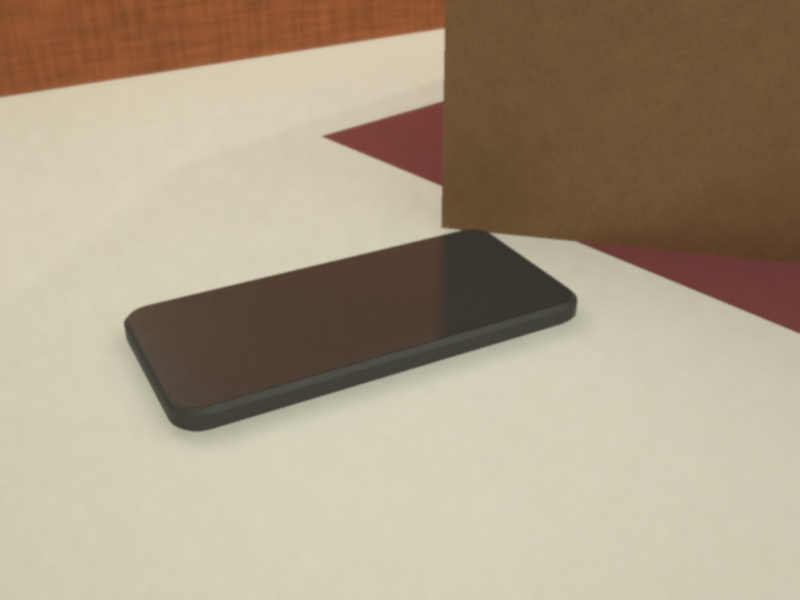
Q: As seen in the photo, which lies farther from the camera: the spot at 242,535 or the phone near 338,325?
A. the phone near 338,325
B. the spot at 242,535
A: A. the phone near 338,325
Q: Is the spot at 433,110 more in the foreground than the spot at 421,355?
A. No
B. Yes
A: A. No
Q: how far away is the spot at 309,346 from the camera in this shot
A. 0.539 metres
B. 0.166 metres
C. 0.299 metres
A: C. 0.299 metres
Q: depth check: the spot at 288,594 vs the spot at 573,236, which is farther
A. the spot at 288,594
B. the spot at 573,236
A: B. the spot at 573,236
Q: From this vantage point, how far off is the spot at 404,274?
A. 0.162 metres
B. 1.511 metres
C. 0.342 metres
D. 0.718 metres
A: C. 0.342 metres
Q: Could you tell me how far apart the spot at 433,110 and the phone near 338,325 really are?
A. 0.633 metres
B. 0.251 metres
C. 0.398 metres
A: B. 0.251 metres
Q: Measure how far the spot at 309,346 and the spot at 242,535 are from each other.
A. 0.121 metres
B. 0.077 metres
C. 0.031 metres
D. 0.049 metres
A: B. 0.077 metres
